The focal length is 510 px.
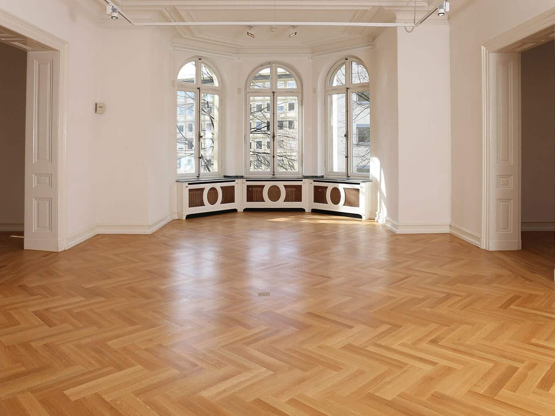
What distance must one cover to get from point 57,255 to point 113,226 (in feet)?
5.62

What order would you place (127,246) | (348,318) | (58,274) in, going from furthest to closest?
1. (127,246)
2. (58,274)
3. (348,318)

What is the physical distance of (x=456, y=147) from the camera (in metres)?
7.42

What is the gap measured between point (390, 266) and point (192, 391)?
3334 mm

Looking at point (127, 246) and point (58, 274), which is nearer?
point (58, 274)

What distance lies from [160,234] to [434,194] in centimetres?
420

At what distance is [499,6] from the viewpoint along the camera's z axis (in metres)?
5.94

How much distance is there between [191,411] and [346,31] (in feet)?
27.4

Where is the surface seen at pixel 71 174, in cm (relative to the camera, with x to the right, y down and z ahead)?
(-269, -43, 670)

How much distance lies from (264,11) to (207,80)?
284 centimetres

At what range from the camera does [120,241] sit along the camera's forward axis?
276 inches

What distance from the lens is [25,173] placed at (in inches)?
246

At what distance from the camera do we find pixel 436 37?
7.55 meters

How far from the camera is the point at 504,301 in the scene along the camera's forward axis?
13.3 ft

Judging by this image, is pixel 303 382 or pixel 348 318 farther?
pixel 348 318

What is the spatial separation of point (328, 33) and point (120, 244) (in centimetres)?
567

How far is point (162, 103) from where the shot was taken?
8.41m

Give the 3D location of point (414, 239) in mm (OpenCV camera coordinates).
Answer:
(1932, 443, 7173)

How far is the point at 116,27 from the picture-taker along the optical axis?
756 centimetres

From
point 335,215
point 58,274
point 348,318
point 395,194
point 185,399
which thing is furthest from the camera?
point 335,215

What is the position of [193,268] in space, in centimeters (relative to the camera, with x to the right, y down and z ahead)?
(-89, 63, 538)

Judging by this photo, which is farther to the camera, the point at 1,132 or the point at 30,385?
the point at 1,132

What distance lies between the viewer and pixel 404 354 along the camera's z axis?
298cm
